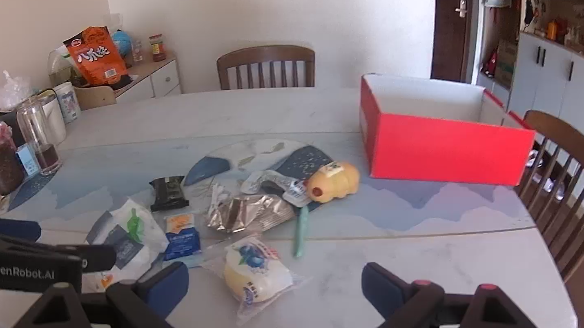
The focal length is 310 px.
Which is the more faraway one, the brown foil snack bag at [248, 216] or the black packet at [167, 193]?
the black packet

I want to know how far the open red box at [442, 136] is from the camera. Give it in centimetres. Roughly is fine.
38 centimetres

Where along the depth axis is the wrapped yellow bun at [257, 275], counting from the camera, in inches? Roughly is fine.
10 inches

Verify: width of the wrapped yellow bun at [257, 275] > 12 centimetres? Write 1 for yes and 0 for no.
0

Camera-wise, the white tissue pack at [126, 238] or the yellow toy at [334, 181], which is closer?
the white tissue pack

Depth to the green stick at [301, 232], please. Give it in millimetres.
355 millimetres

